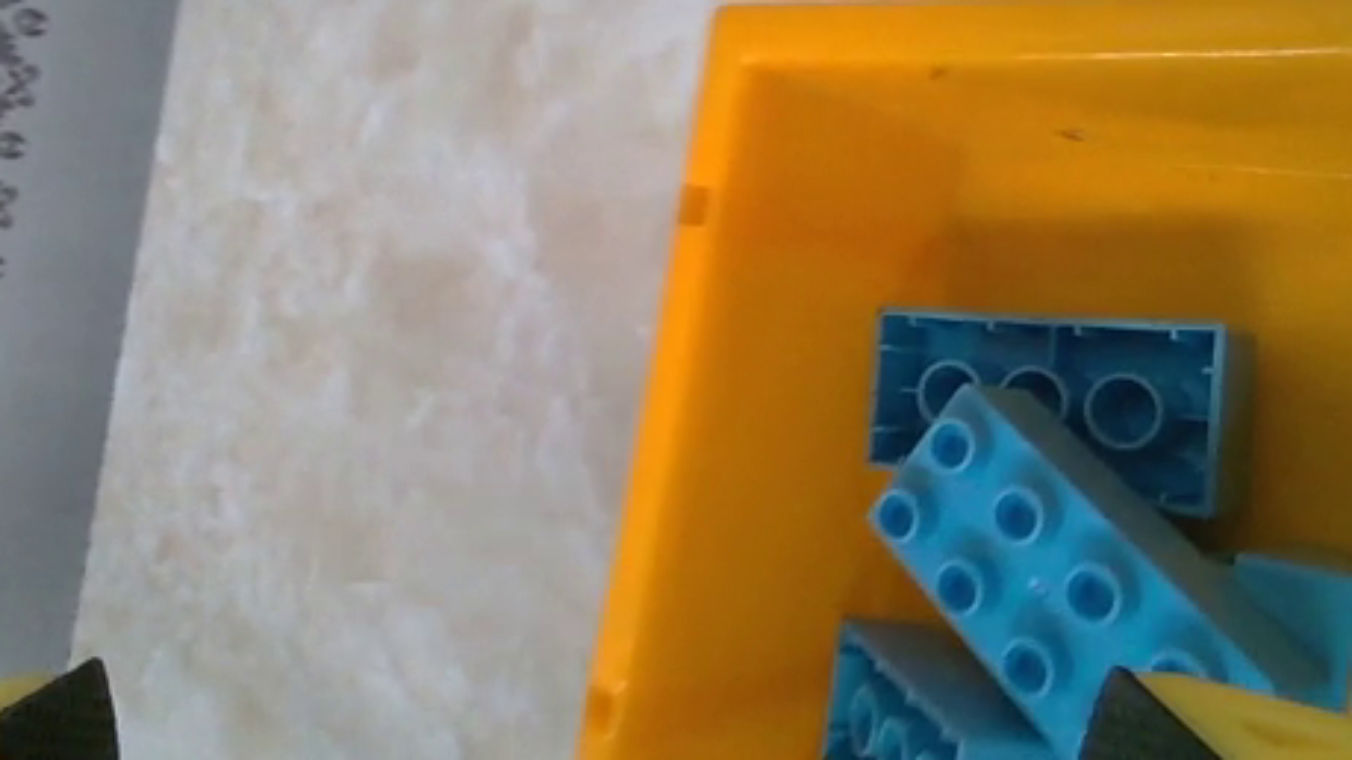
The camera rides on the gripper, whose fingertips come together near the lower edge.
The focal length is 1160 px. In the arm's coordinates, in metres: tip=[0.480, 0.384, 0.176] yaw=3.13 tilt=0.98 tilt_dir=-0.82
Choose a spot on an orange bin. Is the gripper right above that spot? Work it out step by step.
Orange bin: pixel (1297, 166)
Where the gripper would land: (1109, 637)
Error right in the picture ≈ 0.022 m
Error up in the picture ≈ 0.074 m
Picture right, in the arm's axes = (cos(yaw), sin(yaw)) = (cos(3.13), sin(3.13)) = (-1.000, 0.012)
Picture up, in the arm's axes = (-sin(yaw), cos(yaw)) = (-0.012, -1.000)
Move = error right · picture right + error up · picture up = 0.022 · (-1.000, 0.012) + 0.074 · (-0.012, -1.000) = (-0.023, -0.074) m
Target = tip + move = (0.480, 0.384) + (-0.023, -0.074) = (0.457, 0.310) m
Distance to move = √((-0.023)² + (-0.074)²) = 0.077 m
Lined up (within 0.02 m)? 0.077 ≥ 0.02, so no
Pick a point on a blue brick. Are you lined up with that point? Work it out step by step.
Blue brick: pixel (1067, 584)
Where the gripper would land: (1109, 637)
Error right in the picture ≈ -0.005 m
Error up in the picture ≈ 0.007 m
Picture right, in the arm's axes = (cos(yaw), sin(yaw)) = (cos(3.13), sin(3.13)) = (-1.000, 0.012)
Picture up, in the arm's axes = (-sin(yaw), cos(yaw)) = (-0.012, -1.000)
Move = error right · picture right + error up · picture up = -0.005 · (-1.000, 0.012) + 0.007 · (-0.012, -1.000) = (0.005, -0.007) m
Target = tip + move = (0.480, 0.384) + (0.005, -0.007) = (0.485, 0.377) m
Distance to move = √(0.005² + (-0.007)²) = 0.009 m
Lined up (within 0.02 m)? 0.009 < 0.02, so yes
